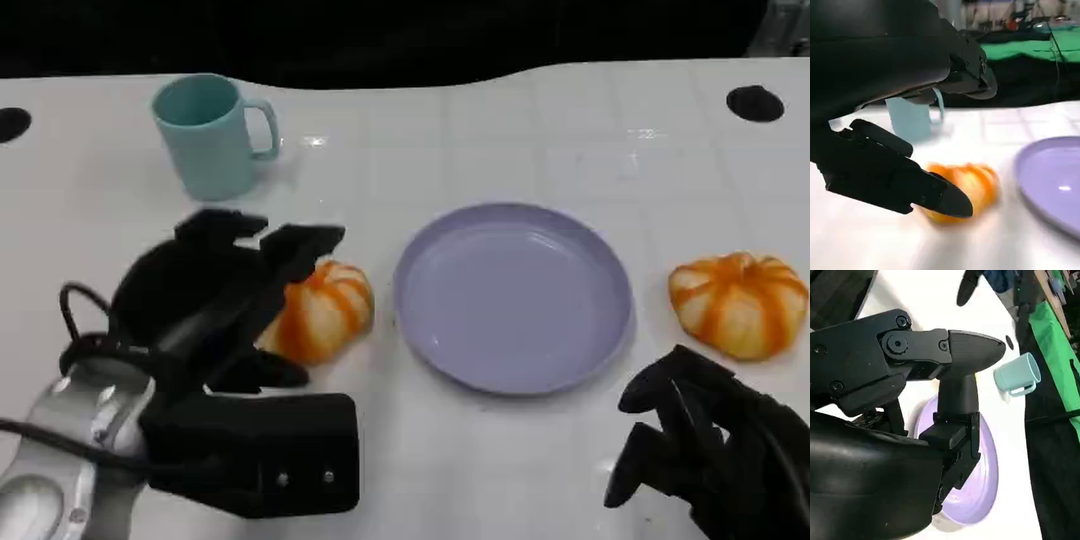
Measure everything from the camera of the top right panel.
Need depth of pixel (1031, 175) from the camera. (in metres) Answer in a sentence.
The range from the camera to pixel (1031, 175) is 0.294 m.
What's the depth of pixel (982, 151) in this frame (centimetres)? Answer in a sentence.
Pixel (982, 151) sits 37.6 cm from the camera.
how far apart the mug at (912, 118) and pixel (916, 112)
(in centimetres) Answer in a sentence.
The 3D distance between the mug at (912, 118) and pixel (916, 112) comes to 1.3 cm.
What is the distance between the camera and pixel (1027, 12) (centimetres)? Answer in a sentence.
From the lens, pixel (1027, 12) is about 104.6 cm away.
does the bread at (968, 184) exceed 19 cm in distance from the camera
yes
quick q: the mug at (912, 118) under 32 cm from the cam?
no
